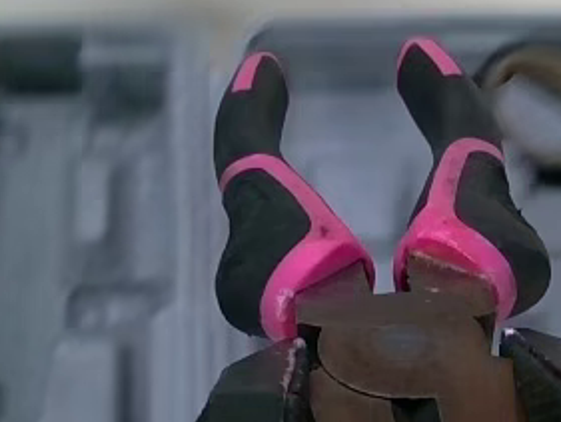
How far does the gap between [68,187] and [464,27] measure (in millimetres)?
123

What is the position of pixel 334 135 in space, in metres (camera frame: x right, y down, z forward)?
(0.016, -0.022, 0.230)

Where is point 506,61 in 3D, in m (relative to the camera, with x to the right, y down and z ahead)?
(0.067, -0.044, 0.234)

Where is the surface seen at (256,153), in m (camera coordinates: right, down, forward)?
(-0.004, -0.010, 0.135)

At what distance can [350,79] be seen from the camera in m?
0.240

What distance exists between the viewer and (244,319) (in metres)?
0.109

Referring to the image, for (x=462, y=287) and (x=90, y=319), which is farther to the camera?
(x=90, y=319)

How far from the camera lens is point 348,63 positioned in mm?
238

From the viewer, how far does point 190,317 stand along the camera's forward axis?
193mm

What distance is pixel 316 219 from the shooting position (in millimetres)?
111

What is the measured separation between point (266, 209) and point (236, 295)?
0.015m

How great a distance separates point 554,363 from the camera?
78mm

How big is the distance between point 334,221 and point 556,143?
5.45 inches

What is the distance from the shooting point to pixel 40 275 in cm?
20.9

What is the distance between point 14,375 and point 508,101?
0.157 meters

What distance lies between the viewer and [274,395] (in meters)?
0.075

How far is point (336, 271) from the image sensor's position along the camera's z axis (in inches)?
4.18

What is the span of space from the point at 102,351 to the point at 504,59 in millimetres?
142

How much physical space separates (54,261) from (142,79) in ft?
0.194

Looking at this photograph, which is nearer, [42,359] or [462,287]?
[462,287]
